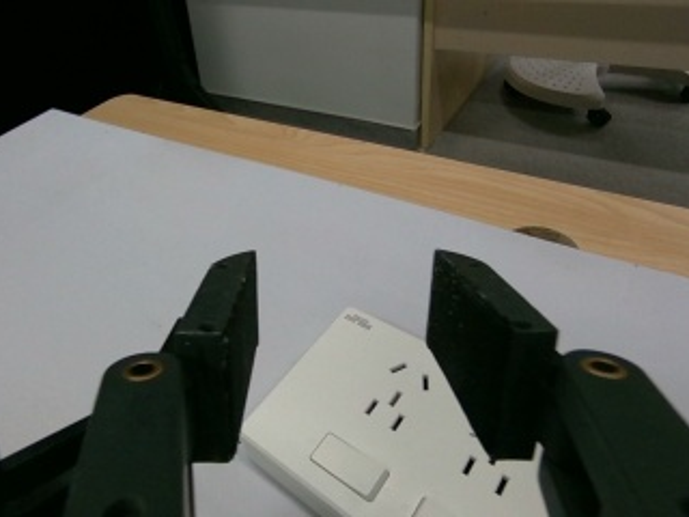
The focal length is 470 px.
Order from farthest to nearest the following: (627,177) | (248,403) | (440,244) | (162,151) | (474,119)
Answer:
(474,119), (627,177), (162,151), (440,244), (248,403)

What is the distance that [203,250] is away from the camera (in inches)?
12.65

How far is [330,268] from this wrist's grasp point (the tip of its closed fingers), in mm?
187

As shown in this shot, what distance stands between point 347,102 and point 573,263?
1.35 metres

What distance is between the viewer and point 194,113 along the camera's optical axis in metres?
0.53

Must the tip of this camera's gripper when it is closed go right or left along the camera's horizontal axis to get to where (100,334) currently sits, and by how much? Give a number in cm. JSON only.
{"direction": "left", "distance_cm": 14.8}

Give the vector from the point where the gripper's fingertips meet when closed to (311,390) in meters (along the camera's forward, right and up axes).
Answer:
(0.096, -0.014, -0.051)

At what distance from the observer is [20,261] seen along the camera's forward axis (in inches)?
12.89

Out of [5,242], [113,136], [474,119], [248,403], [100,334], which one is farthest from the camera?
[474,119]

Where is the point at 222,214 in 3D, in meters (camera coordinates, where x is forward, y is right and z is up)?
(0.350, -0.093, 0.034)

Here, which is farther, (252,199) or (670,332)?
(252,199)

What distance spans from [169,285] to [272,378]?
10.5 centimetres

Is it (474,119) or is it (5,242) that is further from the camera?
(474,119)

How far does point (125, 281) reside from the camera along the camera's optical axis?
304 millimetres

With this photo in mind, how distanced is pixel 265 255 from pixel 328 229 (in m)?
0.05

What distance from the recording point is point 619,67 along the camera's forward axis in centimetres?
167.9

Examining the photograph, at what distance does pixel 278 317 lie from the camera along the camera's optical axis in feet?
0.90

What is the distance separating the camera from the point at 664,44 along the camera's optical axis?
3.574ft

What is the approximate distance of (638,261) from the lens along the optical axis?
313 millimetres

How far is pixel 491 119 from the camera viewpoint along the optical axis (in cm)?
163.4

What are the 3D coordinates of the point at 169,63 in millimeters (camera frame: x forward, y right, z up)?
(1308, -508, 564)

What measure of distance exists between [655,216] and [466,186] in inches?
5.10

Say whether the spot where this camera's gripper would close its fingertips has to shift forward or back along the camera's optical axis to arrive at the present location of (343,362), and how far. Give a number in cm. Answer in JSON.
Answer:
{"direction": "forward", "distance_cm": 10.6}

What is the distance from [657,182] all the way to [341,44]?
958 millimetres

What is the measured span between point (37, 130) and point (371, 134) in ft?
3.74

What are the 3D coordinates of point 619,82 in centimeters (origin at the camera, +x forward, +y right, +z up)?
(174.5, 97.2, 62.5)

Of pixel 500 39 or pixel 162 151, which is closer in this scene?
pixel 162 151
